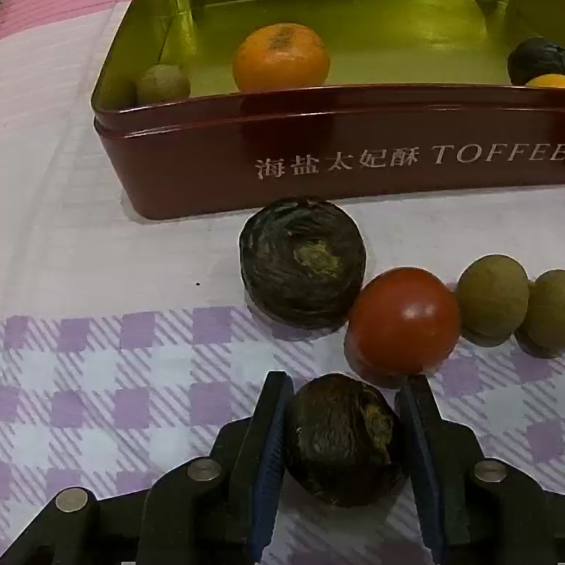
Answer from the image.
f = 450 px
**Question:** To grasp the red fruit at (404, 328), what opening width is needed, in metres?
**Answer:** I'd estimate 0.030 m.

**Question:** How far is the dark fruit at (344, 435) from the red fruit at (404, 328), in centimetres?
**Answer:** Approximately 3.3 cm.

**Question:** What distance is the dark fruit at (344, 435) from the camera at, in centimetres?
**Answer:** Maybe 9.7 cm.

